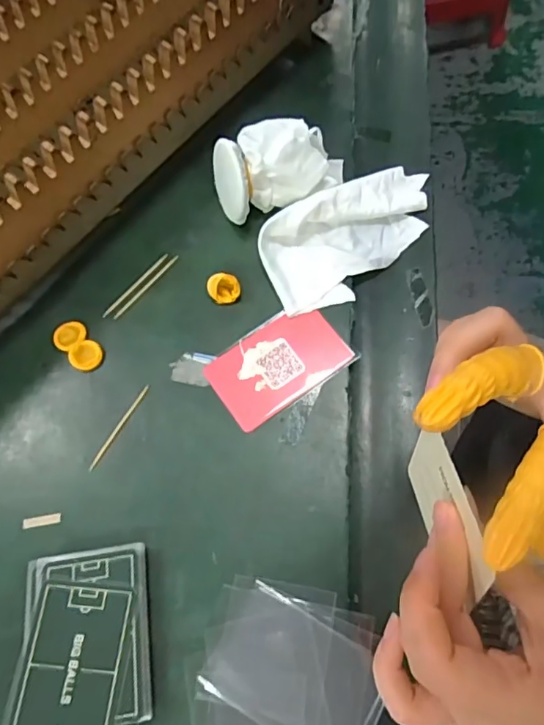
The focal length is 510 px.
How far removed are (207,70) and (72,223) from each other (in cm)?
14.1

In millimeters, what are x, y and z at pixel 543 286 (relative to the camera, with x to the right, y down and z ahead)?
(631, -176, 1130)

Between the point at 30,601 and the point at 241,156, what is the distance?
0.974ft

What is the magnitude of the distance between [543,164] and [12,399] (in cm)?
134.3

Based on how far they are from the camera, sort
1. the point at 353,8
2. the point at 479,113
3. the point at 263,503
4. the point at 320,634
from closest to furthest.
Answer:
the point at 320,634, the point at 263,503, the point at 353,8, the point at 479,113

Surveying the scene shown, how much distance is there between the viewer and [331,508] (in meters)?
0.299

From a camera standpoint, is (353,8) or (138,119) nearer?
(138,119)

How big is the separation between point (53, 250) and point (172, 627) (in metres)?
0.245

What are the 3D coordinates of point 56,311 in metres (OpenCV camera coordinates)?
(-0.146, -0.034, 0.371)

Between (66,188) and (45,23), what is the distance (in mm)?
140

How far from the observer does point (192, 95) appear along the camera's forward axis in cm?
37.0

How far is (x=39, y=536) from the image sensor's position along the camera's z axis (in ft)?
1.032

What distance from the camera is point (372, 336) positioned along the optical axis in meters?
0.343

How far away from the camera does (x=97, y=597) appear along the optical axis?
0.286 meters

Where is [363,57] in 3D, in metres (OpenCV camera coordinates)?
(0.079, -0.257, 0.438)

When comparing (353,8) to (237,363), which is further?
(353,8)

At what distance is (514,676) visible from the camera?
0.556 feet

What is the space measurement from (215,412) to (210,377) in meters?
0.024

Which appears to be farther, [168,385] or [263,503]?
[168,385]

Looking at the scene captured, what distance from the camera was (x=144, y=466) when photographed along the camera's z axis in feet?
1.061

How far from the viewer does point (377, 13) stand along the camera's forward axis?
45.4 cm

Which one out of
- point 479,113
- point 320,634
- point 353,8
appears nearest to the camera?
point 320,634

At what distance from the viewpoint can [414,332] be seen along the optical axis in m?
0.345
